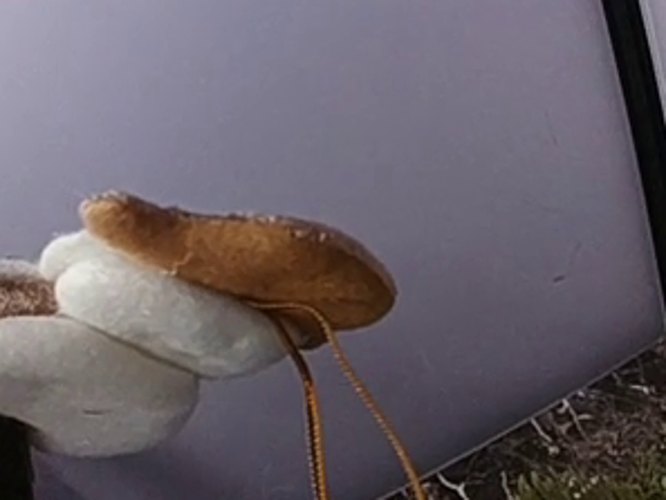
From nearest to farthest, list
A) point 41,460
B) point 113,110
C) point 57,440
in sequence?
1. point 57,440
2. point 113,110
3. point 41,460

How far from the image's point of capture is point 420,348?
31.89 inches

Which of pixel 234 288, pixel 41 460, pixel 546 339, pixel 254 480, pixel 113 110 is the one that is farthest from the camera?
pixel 546 339

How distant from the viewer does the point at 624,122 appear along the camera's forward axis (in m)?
0.810

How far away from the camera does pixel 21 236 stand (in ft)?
2.150

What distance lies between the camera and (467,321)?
32.24 inches

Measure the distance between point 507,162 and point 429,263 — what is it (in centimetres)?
13.3

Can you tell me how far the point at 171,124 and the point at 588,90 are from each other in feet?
1.445

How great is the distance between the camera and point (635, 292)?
2.906 feet

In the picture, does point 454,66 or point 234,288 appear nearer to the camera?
point 234,288

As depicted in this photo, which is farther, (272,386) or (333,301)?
(272,386)

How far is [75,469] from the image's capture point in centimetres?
72.9

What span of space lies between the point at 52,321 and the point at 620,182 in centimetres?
80.1

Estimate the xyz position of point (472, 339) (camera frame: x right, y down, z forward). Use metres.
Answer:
(0.150, 0.099, 0.827)

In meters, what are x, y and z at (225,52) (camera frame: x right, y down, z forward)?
(-0.097, -0.173, 0.661)

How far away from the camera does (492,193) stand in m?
0.783

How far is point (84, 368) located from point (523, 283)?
0.739 metres

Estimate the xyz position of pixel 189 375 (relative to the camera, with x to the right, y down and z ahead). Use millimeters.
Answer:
(-27, 24, 143)

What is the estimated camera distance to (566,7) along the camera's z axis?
747mm

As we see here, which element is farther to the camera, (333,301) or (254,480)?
(254,480)

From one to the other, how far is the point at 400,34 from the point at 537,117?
179 millimetres

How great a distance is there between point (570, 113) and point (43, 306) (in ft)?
2.422

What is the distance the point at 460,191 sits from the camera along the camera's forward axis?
77.2 cm
